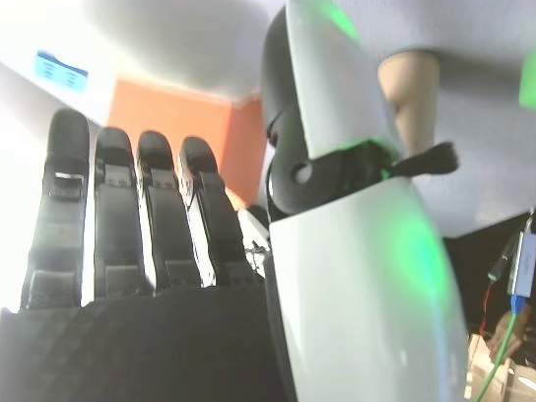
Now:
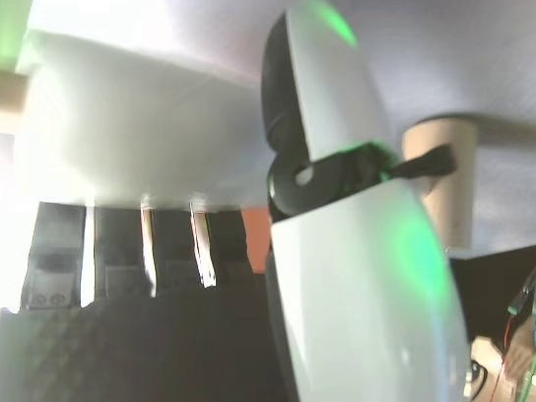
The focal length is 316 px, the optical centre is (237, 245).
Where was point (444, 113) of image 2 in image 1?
[410, 48]
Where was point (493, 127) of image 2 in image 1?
[455, 64]
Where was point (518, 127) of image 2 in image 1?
[477, 63]
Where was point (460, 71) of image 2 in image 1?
[419, 1]
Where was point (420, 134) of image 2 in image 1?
[390, 66]
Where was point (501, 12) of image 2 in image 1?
out of view
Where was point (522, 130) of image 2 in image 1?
[481, 67]
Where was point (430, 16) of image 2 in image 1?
out of view
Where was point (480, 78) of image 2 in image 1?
[437, 8]
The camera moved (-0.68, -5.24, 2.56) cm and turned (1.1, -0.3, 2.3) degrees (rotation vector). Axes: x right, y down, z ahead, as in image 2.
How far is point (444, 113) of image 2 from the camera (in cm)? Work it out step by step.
Match in image 1: (410, 48)
Lens distortion: too large to triangulate
Depth by eye ~ 16.3 cm
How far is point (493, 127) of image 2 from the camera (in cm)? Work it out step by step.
Match in image 1: (455, 64)
Lens distortion: too large to triangulate
Depth by eye ~ 16.8 cm
